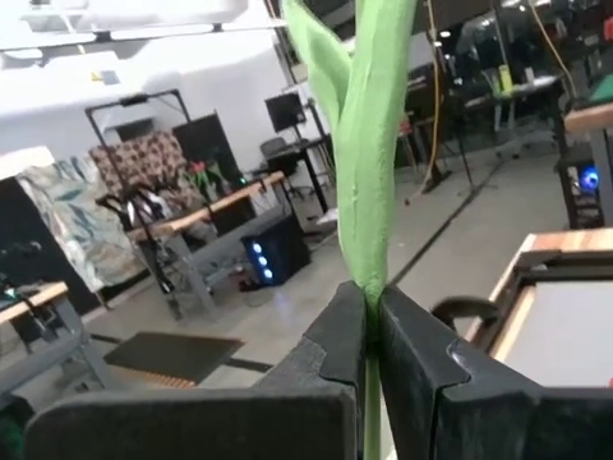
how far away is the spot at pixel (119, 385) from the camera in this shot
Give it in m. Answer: approx. 2.934 m
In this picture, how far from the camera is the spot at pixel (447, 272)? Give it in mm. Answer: approx. 2580 mm
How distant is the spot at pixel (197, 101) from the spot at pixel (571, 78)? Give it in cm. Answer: approx. 394.0 cm
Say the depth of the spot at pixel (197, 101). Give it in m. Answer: approx. 5.013 m
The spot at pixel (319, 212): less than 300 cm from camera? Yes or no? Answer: no
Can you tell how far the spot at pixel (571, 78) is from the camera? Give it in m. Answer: approx. 3.486 m
